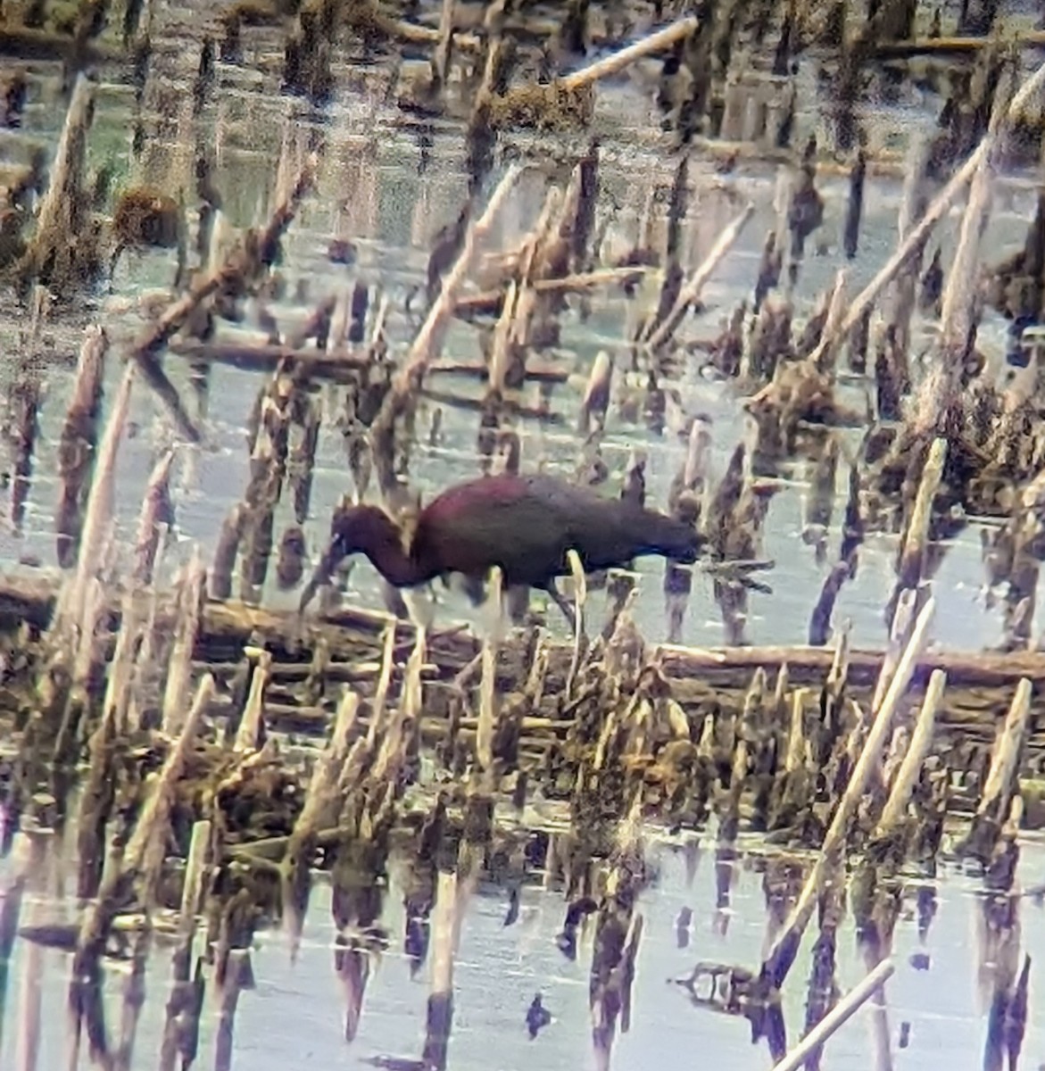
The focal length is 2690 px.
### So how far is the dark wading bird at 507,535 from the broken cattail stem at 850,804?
0.51 m

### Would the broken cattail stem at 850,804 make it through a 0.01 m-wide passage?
no

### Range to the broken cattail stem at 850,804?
3.13 m

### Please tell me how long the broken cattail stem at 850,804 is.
0.48 m

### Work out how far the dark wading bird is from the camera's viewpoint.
3.15 m

